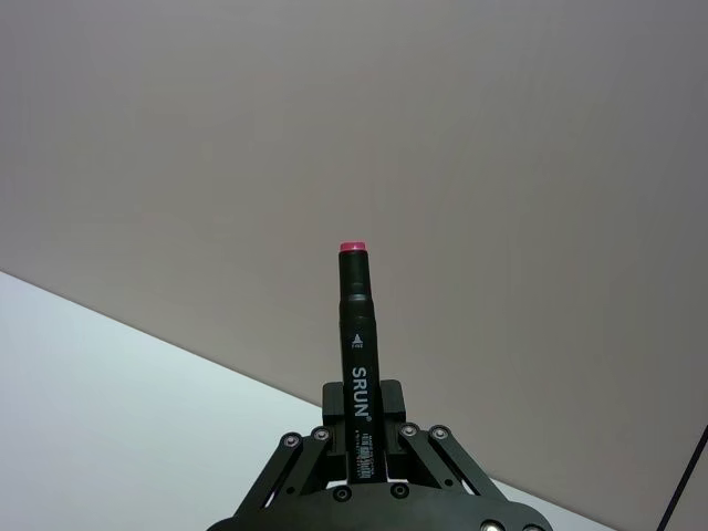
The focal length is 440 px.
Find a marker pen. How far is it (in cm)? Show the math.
Pixel: (357, 321)
Edge pixels: (342, 363), (378, 361)
Apparent span = √((378 - 342)² + (363 - 361)²) = 36 px
Actual span ≈ 1.2 cm
Distance from the camera = focal length · actual span / apparent span = 440 · 1.2 / 36 = 14.7 cm
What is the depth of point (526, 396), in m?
0.369
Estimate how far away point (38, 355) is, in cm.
43.6
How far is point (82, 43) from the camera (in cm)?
47.1
